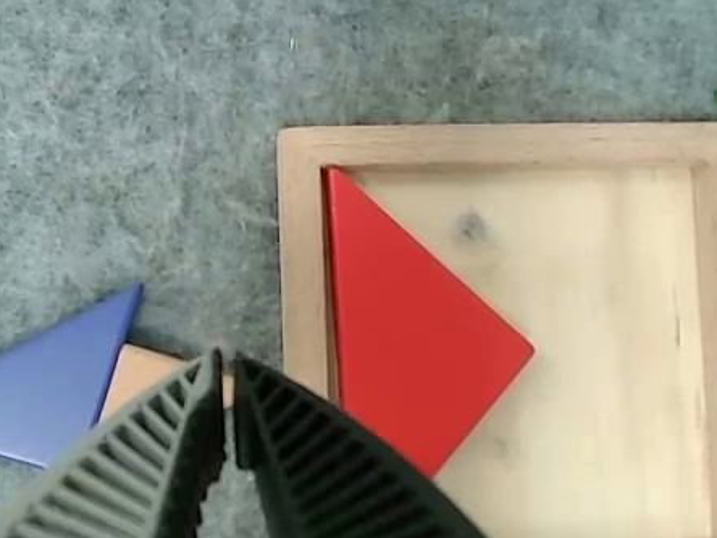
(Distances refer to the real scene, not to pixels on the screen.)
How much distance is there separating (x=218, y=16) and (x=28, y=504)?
11.5 centimetres

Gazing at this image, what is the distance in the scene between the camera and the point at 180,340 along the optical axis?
0.161 metres

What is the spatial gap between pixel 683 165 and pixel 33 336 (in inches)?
5.87

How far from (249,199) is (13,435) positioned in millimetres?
71

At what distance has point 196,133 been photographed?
0.162 metres

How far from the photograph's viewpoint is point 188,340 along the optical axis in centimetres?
16.1

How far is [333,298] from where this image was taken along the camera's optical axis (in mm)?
161

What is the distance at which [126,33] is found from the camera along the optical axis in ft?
0.523

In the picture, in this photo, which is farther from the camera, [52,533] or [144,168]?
[144,168]

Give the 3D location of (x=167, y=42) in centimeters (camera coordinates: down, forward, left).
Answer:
(-5.0, 16.1, 4.2)

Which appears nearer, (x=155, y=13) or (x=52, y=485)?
(x=52, y=485)

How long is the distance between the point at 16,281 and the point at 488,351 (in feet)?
0.341

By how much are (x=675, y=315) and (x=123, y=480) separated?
0.439 feet

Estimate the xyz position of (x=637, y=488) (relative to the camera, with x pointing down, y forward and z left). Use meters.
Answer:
(0.050, 0.176, -0.063)

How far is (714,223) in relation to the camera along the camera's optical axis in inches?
6.86

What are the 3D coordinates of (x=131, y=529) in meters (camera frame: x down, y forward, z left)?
(0.030, 0.084, 0.026)

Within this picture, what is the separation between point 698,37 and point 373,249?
9.2 cm

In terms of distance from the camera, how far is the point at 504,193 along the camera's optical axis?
0.170m

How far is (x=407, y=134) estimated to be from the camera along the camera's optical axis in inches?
6.44

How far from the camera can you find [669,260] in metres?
0.176

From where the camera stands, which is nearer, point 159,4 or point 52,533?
point 52,533
